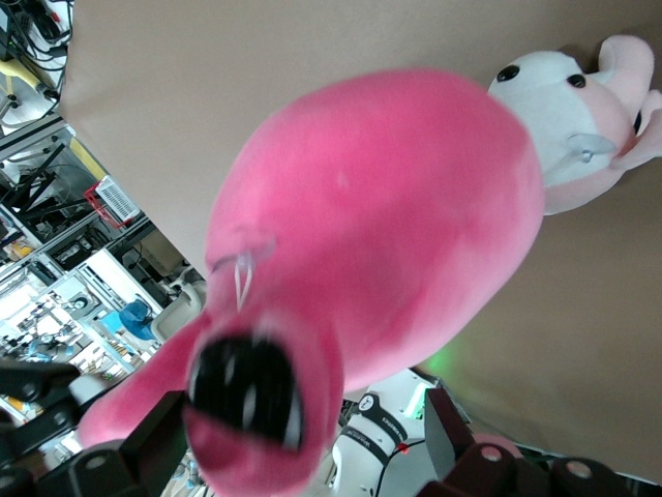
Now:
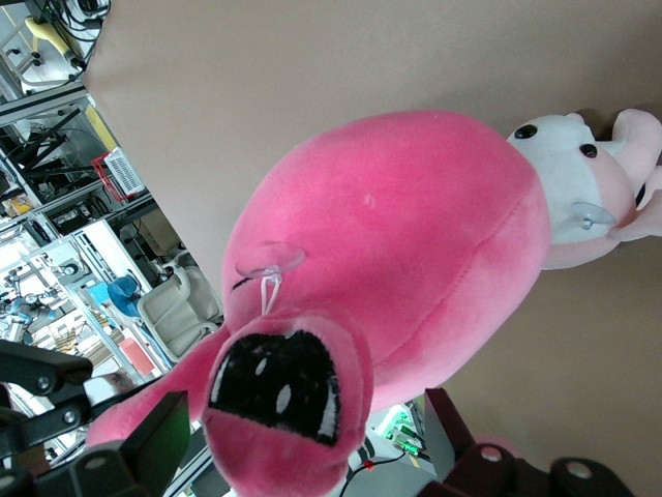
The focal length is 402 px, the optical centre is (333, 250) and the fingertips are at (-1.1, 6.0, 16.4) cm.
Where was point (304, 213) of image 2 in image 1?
[276, 195]
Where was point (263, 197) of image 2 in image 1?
[235, 178]
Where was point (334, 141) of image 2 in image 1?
[307, 111]
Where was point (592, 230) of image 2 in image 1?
[592, 162]
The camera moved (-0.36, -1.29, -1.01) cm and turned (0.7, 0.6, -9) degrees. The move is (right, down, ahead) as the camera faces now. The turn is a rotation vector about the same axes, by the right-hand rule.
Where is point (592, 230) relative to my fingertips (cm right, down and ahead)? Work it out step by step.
In image 1: (592, 162)
Lens distortion: small
With the camera's turn undone = (592, 162) rotated by (-0.7, -0.6, 9) degrees = (596, 209)
Disparity in y = 209 - 230 = -21 px
Pixels from centre = 209 - 250 = -41 px
Depth = (focal length * move down - pixels from centre * move ahead) / disparity = (402 * (-1.29) - (-41) * (-1.01)) / (-21) = (-518.58 - 41.41) / (-21) = -559.99 / (-21) = 26.7 cm
Right of the camera: about 17.4 cm
Down from the camera: about -1.3 cm
Offset = (right, down, depth) - fingertips = (17.4, -1.3, 26.7) - (-1.1, 6.0, 16.4) = (18.5, -7.3, 10.3) cm
Between the fingers? no
